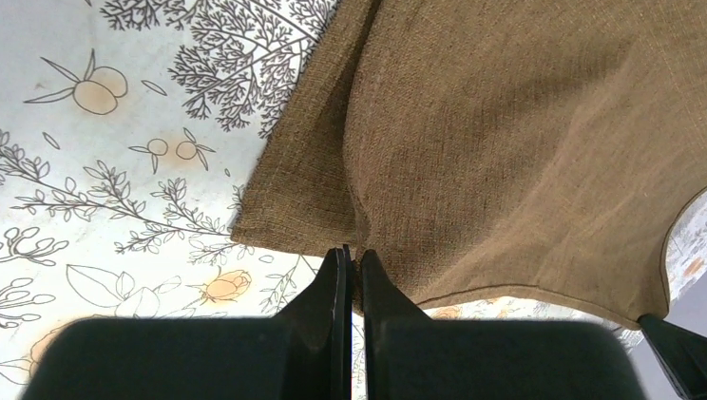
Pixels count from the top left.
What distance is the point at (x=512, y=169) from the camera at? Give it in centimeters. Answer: Its depth is about 21.8 centimetres.
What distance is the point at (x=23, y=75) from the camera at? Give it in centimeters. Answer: Its depth is about 10.9 centimetres.
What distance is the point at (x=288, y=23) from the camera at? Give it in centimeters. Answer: Its depth is about 13.5 centimetres.
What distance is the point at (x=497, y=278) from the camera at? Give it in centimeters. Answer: Its depth is about 29.5 centimetres.
